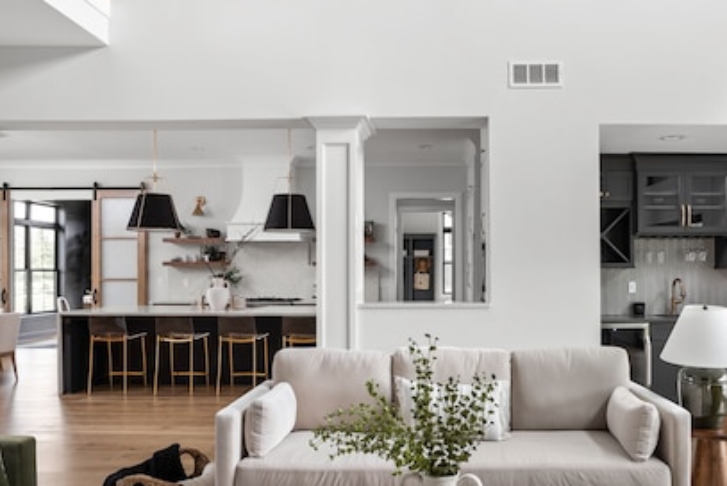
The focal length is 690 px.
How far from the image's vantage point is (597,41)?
185 inches

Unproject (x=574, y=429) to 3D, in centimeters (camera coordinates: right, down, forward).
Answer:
(107, 95, 339)

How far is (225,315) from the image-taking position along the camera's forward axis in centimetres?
727

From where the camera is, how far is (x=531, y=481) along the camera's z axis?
2.83m

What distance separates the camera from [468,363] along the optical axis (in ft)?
11.6

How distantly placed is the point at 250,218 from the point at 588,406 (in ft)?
21.2

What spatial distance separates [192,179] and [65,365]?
3.15m

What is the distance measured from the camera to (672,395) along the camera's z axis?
217 inches

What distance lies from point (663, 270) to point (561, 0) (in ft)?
9.26

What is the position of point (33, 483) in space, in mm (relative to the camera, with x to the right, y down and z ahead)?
(-1145, 842, 2522)

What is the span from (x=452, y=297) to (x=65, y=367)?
4.79m

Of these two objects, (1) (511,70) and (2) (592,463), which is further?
(1) (511,70)

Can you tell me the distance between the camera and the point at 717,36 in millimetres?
4620

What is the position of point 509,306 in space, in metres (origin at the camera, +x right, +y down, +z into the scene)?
(1.01, 0.44, 4.71)

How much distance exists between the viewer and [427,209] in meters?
9.16

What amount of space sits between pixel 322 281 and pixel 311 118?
1.10m

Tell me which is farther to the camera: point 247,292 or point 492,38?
point 247,292

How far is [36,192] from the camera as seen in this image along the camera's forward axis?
10.1 metres

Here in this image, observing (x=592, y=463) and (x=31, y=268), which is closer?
(x=592, y=463)

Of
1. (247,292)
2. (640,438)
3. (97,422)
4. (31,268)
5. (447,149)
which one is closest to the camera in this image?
(640,438)

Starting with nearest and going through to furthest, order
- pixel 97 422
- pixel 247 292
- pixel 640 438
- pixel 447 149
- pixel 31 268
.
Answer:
pixel 640 438
pixel 97 422
pixel 447 149
pixel 247 292
pixel 31 268

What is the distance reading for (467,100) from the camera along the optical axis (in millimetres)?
4789

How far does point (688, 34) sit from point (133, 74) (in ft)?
12.5
